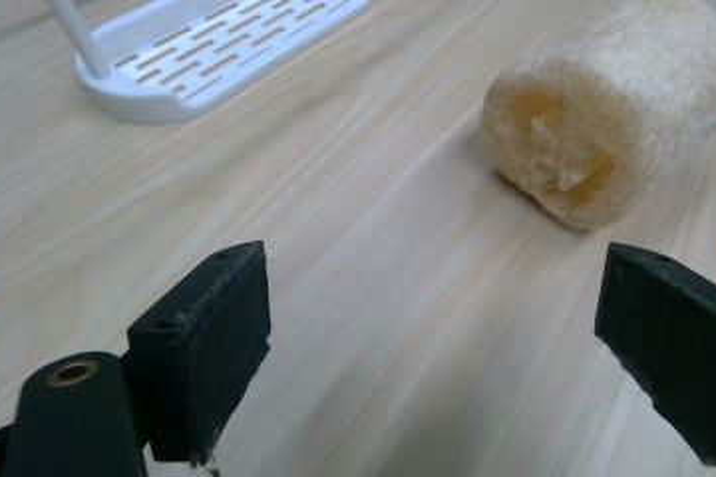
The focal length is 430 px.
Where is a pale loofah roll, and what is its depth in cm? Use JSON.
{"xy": [607, 106], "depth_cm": 12.2}
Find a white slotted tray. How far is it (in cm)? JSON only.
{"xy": [168, 58], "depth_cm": 21.1}
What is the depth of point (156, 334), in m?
0.062
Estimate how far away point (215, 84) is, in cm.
19.8
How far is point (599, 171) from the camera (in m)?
0.137
